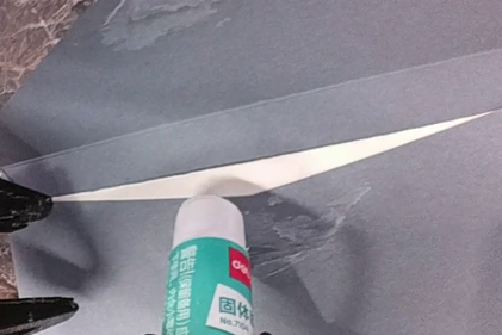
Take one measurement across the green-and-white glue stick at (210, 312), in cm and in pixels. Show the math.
Physical size ≈ 2.2 cm
Edge pixels: (163, 312), (253, 312)
Size in pixels = 253 - 163 = 90 px
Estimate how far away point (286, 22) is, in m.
0.128
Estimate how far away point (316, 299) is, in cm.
12.0
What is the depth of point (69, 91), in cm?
14.8
